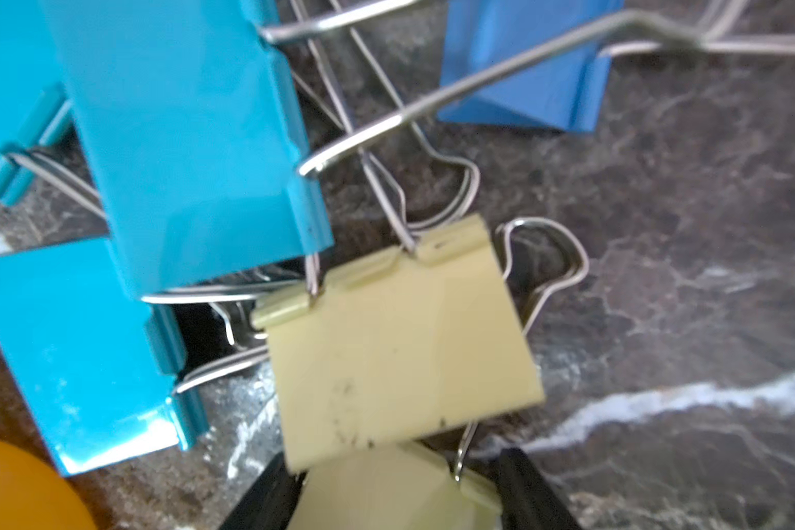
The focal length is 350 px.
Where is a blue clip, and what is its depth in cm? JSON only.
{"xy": [92, 348], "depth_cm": 7.8}
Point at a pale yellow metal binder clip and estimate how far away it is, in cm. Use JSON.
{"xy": [366, 391], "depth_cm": 6.6}
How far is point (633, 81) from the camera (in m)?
0.074
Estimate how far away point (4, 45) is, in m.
0.071
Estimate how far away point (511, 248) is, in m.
0.084
